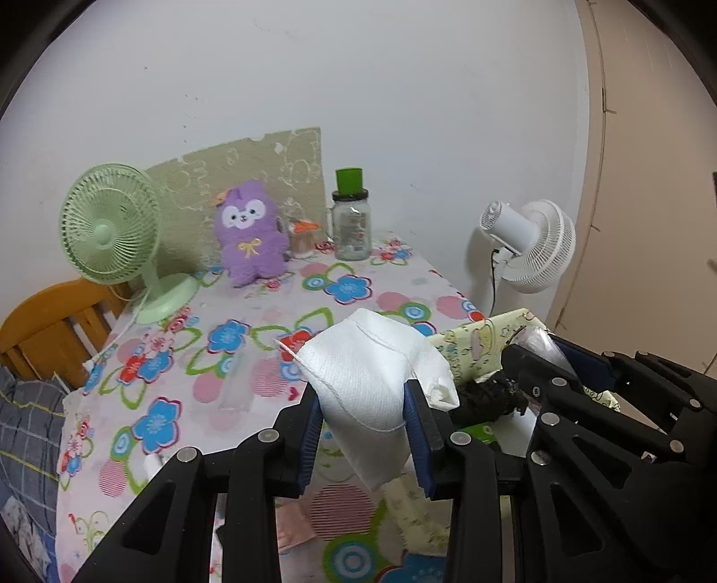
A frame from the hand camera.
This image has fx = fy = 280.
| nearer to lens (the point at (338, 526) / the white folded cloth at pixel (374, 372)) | The white folded cloth at pixel (374, 372) |
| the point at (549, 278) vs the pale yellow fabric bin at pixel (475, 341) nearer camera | The pale yellow fabric bin at pixel (475, 341) |
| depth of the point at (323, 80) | 439 mm |
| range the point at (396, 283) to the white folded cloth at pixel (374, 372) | 383 mm |
